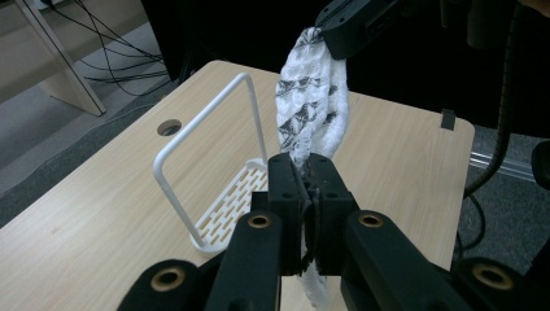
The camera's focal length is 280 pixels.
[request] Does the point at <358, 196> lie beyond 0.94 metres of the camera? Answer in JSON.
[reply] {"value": false}
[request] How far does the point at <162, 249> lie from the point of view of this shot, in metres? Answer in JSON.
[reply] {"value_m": 0.384}
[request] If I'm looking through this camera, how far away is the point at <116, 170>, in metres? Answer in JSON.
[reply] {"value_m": 0.492}
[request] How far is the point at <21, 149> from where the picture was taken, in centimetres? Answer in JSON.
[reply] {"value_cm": 150.6}
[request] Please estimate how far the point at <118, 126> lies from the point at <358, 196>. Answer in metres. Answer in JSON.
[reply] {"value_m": 1.520}
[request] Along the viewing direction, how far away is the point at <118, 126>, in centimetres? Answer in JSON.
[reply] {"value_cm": 155.0}
